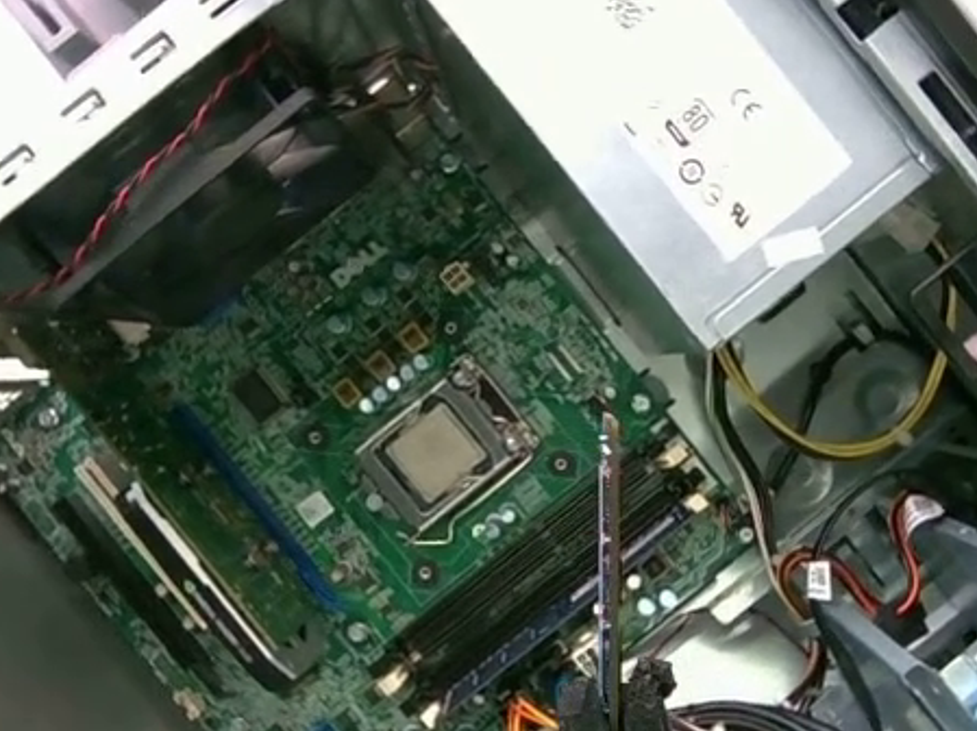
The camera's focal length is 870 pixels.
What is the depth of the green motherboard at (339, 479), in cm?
37.4
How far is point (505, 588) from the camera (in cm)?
36.5
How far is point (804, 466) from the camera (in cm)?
38.3
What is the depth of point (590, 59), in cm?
22.8
